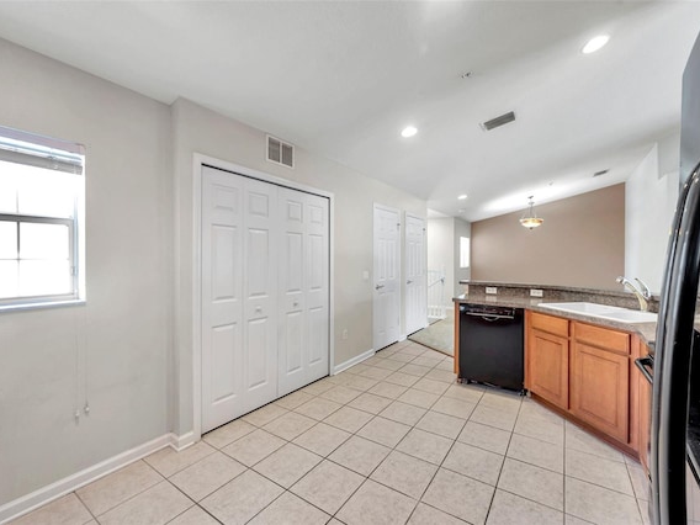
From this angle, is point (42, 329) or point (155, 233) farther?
point (155, 233)

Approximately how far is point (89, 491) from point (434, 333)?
4.63 metres

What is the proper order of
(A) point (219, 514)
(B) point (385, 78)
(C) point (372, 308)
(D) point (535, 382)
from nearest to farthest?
(A) point (219, 514) < (B) point (385, 78) < (D) point (535, 382) < (C) point (372, 308)

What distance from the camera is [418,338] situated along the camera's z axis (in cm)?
507

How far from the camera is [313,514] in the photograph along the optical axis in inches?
64.8

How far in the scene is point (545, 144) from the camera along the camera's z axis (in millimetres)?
3611

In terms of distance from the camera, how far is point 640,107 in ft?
9.52

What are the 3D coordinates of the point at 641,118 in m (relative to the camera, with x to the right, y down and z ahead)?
(3.24, -1.59, 3.17)

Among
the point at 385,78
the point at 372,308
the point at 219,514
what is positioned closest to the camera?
the point at 219,514

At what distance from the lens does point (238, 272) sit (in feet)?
8.71

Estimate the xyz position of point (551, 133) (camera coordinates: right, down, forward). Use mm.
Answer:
(2297, -1460, 3302)

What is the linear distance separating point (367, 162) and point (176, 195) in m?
2.15

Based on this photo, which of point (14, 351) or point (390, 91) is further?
point (390, 91)

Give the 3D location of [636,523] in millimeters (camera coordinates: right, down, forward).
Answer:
(1472, 1335, 1465)

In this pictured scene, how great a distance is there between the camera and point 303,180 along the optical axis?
127 inches

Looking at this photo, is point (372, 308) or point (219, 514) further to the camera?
point (372, 308)

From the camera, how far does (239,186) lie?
2.65 metres

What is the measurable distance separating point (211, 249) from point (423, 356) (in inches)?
122

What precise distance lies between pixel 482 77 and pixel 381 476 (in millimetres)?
2822

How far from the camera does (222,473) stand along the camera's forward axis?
1992mm

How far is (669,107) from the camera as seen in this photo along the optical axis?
2959 mm

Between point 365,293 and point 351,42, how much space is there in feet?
9.53

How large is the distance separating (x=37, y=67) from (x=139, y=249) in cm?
112
